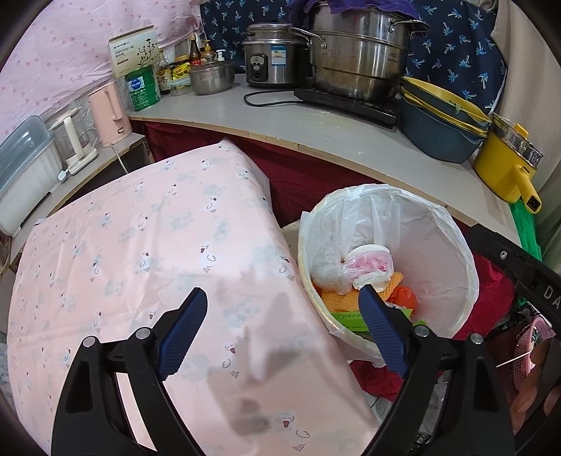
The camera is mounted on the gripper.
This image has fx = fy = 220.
1. When you look at this photo, can you tell me which of the two, point (232,125) or point (113,215), is positioned farther away from the camera that took it?
A) point (113,215)
B) point (232,125)
B
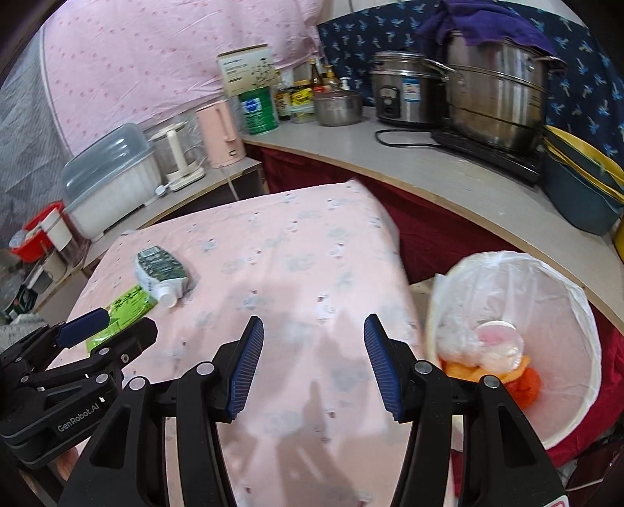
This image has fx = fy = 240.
2. When you look at this photo, can you tell me which of the two, point (415,99) or point (129,206), is positioned farther away from the camera that took it?
A) point (415,99)
B) point (129,206)
B
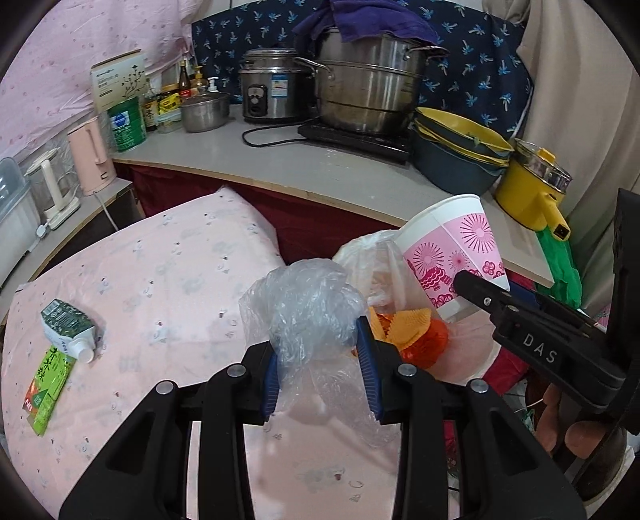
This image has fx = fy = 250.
3. When you look at this photo, can you tell me which of the two, point (517,360) or point (397,285), is positioned farther away from the camera that took it?
A) point (517,360)
B) point (397,285)
A
